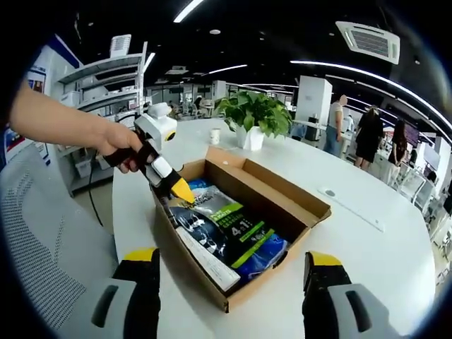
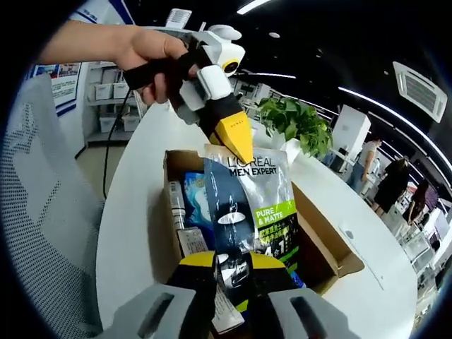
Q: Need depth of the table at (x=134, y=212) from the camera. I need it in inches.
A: 8.7 in
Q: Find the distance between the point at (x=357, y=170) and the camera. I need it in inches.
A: 74.8 in
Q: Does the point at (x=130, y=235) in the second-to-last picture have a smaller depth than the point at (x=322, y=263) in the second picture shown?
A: no
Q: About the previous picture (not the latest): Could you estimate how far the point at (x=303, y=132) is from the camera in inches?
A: 147.1 in
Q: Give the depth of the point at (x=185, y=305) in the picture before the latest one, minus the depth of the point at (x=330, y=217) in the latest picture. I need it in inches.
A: -9.6 in
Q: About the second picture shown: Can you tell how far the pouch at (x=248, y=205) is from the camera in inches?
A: 5.1 in
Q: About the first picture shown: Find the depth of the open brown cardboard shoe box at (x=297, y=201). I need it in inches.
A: 14.0 in
